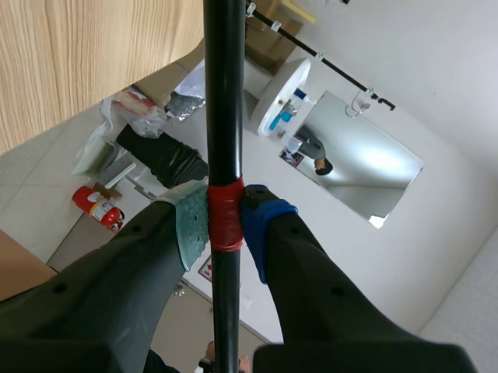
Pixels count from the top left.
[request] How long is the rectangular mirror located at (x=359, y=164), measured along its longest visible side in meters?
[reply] approximately 0.897 m
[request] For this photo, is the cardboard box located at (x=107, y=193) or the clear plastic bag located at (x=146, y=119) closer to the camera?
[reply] the clear plastic bag
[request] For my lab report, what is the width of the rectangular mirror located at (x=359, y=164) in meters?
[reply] approximately 0.595 m
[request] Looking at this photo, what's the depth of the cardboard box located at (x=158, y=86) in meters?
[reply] approximately 1.690 m
